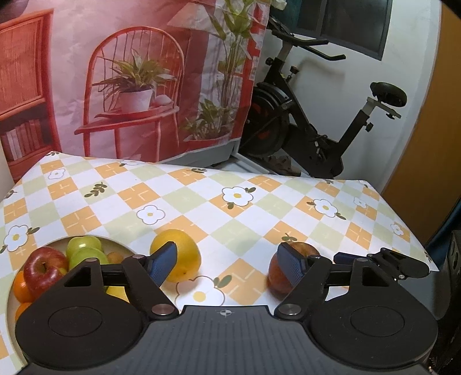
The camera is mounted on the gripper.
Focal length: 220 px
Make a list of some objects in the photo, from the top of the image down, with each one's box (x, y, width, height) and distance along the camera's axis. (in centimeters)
black exercise bike: [239, 16, 168, 162]; 123.0 cm
yellow round fruit: [150, 229, 51, 53]; 21.2 cm
green apple: [66, 236, 36, 24]; 19.0 cm
reddish brown round fruit: [268, 242, 52, 53]; 22.5 cm
green apple: [69, 247, 40, 23]; 16.3 cm
red apple: [268, 253, 25, 42]; 22.5 cm

